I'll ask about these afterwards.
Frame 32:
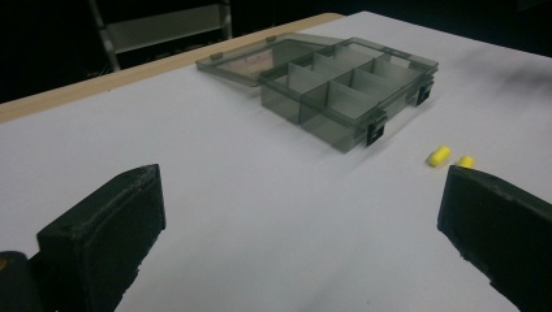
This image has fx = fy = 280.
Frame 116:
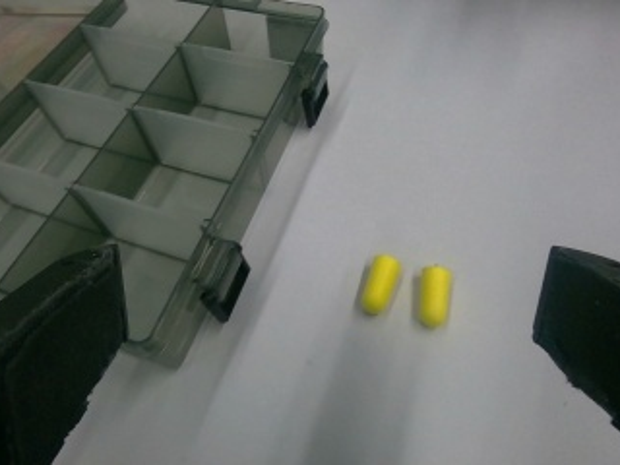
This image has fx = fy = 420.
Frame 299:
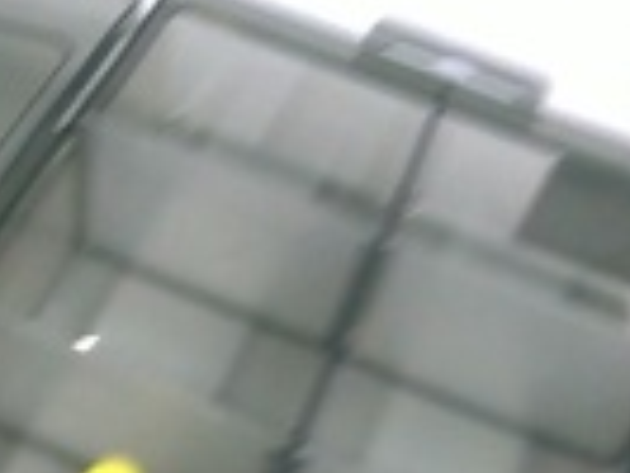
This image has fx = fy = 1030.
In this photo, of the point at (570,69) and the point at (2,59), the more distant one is the point at (570,69).
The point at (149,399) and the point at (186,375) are 5 centimetres apart.
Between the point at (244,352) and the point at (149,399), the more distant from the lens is the point at (244,352).
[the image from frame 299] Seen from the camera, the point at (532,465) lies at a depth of 22 centimetres.
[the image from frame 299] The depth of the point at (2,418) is 20 centimetres.
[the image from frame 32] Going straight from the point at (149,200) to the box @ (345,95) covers 27 centimetres.
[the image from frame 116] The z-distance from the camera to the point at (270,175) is 22 centimetres.
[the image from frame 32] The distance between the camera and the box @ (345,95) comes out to 31 centimetres.
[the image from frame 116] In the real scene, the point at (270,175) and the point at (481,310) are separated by 12 centimetres, point to point.
